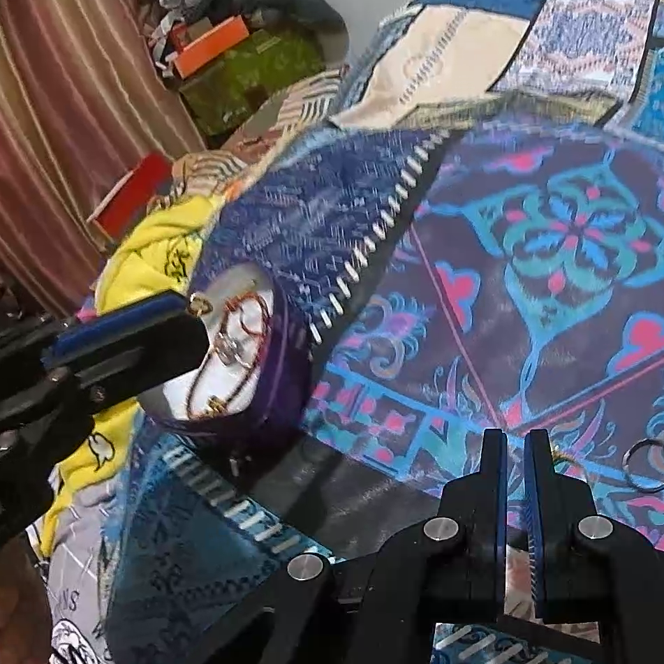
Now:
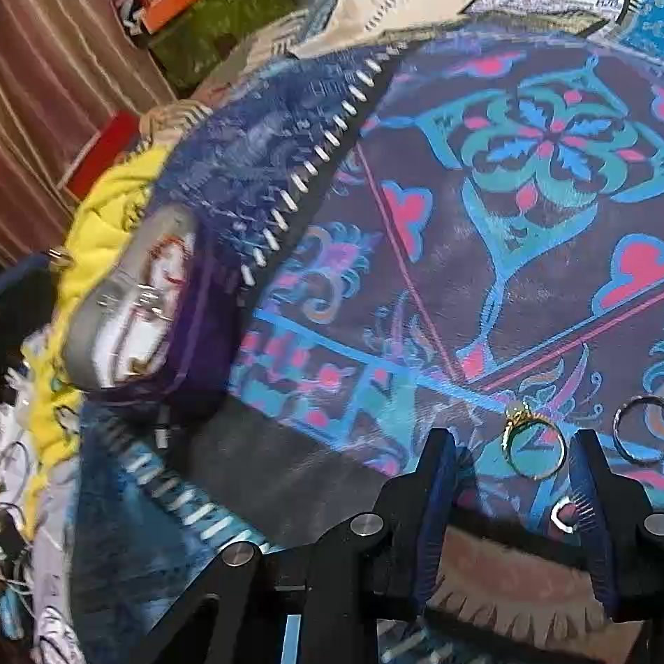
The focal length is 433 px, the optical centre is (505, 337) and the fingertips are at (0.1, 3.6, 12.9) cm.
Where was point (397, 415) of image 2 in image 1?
[451, 454]
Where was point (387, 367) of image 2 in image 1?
[443, 416]
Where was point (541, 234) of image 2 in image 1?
[568, 312]
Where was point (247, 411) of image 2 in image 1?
[320, 447]
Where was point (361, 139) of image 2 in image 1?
[414, 222]
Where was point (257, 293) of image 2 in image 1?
[328, 350]
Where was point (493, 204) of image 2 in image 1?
[530, 287]
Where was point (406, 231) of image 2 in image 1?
[458, 306]
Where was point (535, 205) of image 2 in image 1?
[563, 289]
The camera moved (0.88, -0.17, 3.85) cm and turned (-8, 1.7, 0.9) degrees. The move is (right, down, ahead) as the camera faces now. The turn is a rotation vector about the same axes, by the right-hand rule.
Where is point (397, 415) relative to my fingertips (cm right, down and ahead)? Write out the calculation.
In image 1: (451, 454)
Lens distortion: small
Without the rotation = (451, 454) rotated by (8, -1.7, -0.9) degrees = (441, 392)
Parallax in x = 441 - 397 = 44 px
Pixels from centre = 441 - 505 = -64 px
Depth = (focal length * move right - pixels from centre * move ahead) / parallax = (433 * 0.88 - (-64) * 3.85) / 44 = (381.04 - (-246.4)) / 44 = 627.44 / 44 = 14.3 cm
Right of the camera ~ -3.7 cm
Down from the camera ~ 2.7 cm
From the fingertips = (right, down, depth) - fingertips = (-3.7, 2.7, 14.3) - (0.1, 3.6, 12.9) = (-3.8, -0.9, 1.4) cm
Is that point where the fingertips would close? maybe
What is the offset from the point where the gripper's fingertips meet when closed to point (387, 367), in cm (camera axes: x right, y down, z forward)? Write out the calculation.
In image 1: (443, 416)
Lens distortion: small
Without the rotation = (443, 416) rotated by (8, -1.7, -0.9) degrees = (432, 356)
Parallax in x = 432 - 387 = 45 px
Pixels from centre = 432 - 505 = -73 px
Depth = (focal length * move right - pixels from centre * move ahead) / parallax = (433 * 0.88 - (-73) * 3.85) / 45 = (381.04 - (-281.05)) / 45 = 662.09 / 45 = 14.7 cm
Right of the camera = (x - centre x) * depth / focal length = (387 - 505) * 14.7 / 433 = -4.0 cm
Down from the camera = (y - centre y) * depth / focal length = (367 - 337) * 14.7 / 433 = 1.0 cm
From the fingertips = (right, down, depth) - fingertips = (-4.0, 1.0, 14.7) - (0.1, 3.6, 12.9) = (-4.1, -2.6, 1.8) cm
Is that point where the fingertips would close? no
